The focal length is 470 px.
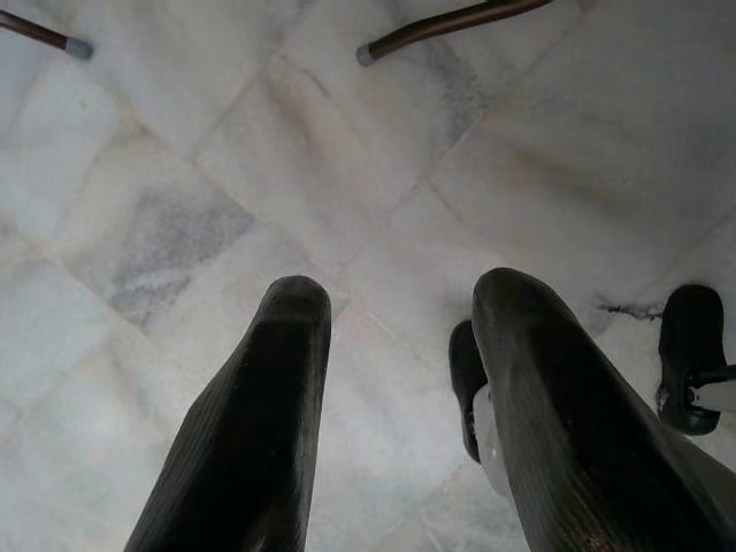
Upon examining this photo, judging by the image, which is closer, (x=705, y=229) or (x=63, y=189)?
(x=705, y=229)

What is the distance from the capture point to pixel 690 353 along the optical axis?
60.2 cm

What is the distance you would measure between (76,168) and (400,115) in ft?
1.633

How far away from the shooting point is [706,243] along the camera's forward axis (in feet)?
2.015

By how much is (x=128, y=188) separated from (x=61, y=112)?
0.159 metres

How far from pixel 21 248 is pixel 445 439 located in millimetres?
709

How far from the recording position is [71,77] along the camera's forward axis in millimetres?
698

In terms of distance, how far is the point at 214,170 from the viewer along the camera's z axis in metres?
0.678

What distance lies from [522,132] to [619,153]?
133mm

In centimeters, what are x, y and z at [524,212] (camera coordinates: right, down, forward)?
(20.7, -8.5, 63.6)

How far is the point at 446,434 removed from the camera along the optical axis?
25.71 inches

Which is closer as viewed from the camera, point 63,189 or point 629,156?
point 629,156

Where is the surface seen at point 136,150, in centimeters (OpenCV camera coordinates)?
(-35.5, -18.6, 69.0)

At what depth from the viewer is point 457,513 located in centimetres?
65.5

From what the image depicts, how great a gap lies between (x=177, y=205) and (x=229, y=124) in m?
0.141

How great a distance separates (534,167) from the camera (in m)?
0.633

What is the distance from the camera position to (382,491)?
665 mm

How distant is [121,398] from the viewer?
2.326 feet

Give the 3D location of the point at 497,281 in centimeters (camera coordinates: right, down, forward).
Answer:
(2.6, 0.1, 9.9)

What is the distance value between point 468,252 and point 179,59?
506 millimetres

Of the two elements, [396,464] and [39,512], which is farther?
[39,512]
